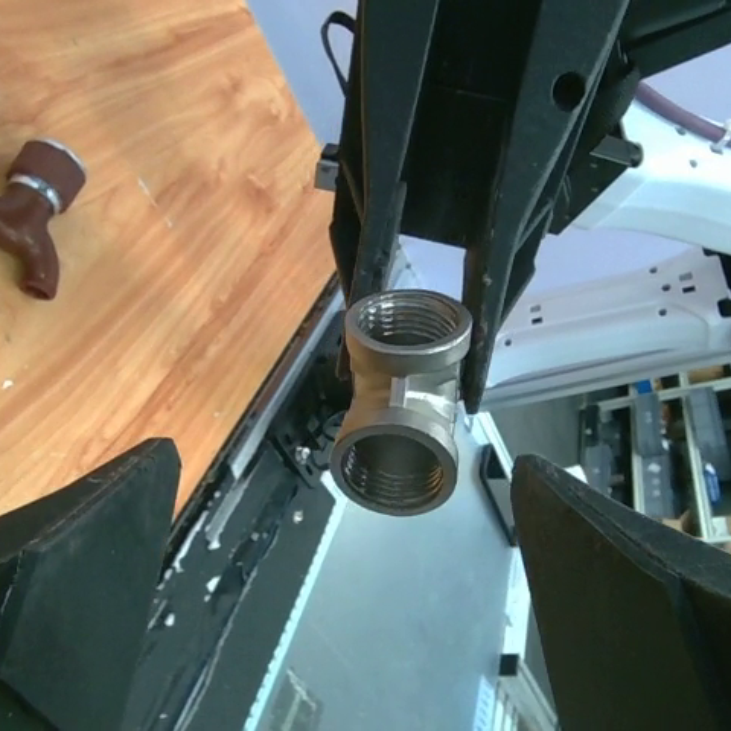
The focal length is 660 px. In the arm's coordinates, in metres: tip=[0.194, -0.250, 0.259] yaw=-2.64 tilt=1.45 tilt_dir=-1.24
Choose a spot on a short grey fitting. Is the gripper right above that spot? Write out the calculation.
Short grey fitting: at (393, 364)
Going straight down, the gripper lands at: (342, 453)
Offset right in the image ≈ -0.016 m (measured in the arm's xy plane; from this camera angle, the point appears right of the landing spot)
Offset up in the image ≈ 0.009 m
Image right, in the arm's axes = (cos(yaw), sin(yaw)) = (cos(-2.64), sin(-2.64)) = (-0.877, -0.481)
Image up, in the arm's axes = (-sin(yaw), cos(yaw)) = (0.481, -0.877)
Move = offset right * image right + offset up * image up = -0.016 * (-0.877, -0.481) + 0.009 * (0.481, -0.877) = (0.018, 0.000) m
New position = tip + move = (0.194, -0.250) + (0.018, 0.000) = (0.212, -0.250) m
Distance to move = sqrt(0.018^2 + 0.000^2) = 0.018 m
Lined up (within 0.02 m)? 0.018 < 0.02, so yes
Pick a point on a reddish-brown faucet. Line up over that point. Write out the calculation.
Reddish-brown faucet: at (8, 217)
Going straight down, the gripper lands at: (342, 453)
Offset right in the image ≈ 0.004 m
Offset up in the image ≈ 0.182 m
Image right, in the arm's axes = (cos(yaw), sin(yaw)) = (cos(-2.64), sin(-2.64)) = (-0.877, -0.481)
Image up, in the arm's axes = (-sin(yaw), cos(yaw)) = (0.481, -0.877)
Move = offset right * image right + offset up * image up = 0.004 * (-0.877, -0.481) + 0.182 * (0.481, -0.877) = (0.084, -0.162) m
New position = tip + move = (0.194, -0.250) + (0.084, -0.162) = (0.278, -0.412) m
Distance to move = sqrt(0.084^2 + (-0.162)^2) = 0.182 m
Lined up before the move (within 0.02 m)? 0.182 >= 0.02, so no
